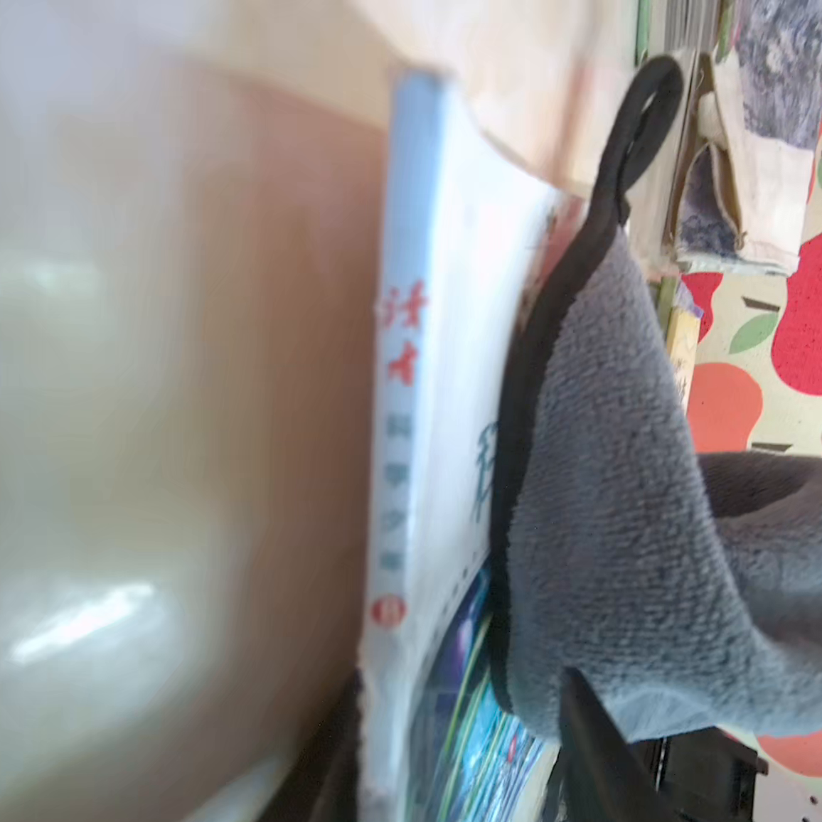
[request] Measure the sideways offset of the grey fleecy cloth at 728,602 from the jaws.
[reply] 5.0cm right.
